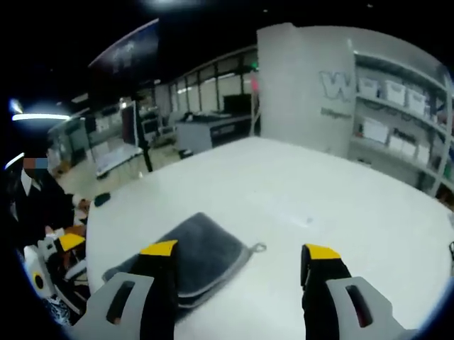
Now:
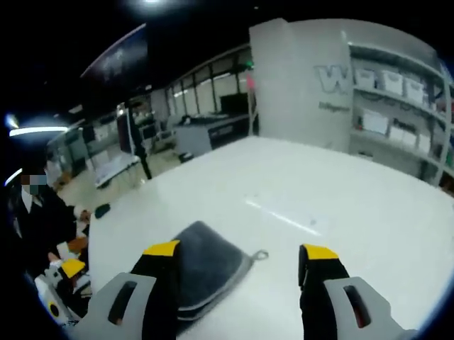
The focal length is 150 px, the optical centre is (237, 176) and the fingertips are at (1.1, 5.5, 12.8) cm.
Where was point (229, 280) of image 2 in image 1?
[227, 270]
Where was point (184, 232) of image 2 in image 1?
[185, 223]
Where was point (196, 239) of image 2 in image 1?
[196, 229]
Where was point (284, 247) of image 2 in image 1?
[282, 241]
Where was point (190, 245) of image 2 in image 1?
[190, 235]
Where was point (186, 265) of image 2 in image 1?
[185, 255]
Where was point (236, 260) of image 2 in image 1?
[235, 251]
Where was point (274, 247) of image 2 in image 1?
[273, 240]
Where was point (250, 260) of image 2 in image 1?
[249, 252]
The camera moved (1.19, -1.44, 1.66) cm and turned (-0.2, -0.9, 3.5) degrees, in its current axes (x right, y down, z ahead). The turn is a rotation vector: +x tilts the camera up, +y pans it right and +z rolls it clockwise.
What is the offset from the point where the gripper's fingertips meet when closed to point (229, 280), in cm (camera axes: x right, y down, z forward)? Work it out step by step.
Match in image 1: (227, 270)
Lens distortion: too large to triangulate
Depth ≈ 22.2 cm
Right of the camera ≈ -1.4 cm
Down from the camera ≈ 18.7 cm
Offset = (right, down, depth) - fingertips = (-1.4, 18.7, 22.2) - (1.1, 5.5, 12.8) = (-2.5, 13.2, 9.4) cm
If I closed now, would that point be between the fingertips? no
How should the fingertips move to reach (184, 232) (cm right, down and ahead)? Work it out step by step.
Match in image 1: (185, 223)
Lens distortion: small
Without the rotation = (185, 223) rotated by (0.2, 0.9, -3.5) degrees = (191, 225)
Disparity in x = 191 - 184 = 7 px, too small to triangulate
Depth ≈ 33.2 cm
Right of the camera ≈ -13.0 cm
Down from the camera ≈ 13.7 cm
Offset = (right, down, depth) - fingertips = (-13.0, 13.7, 33.2) - (1.1, 5.5, 12.8) = (-14.1, 8.2, 20.4) cm
If I closed now, would that point be between the fingertips? no
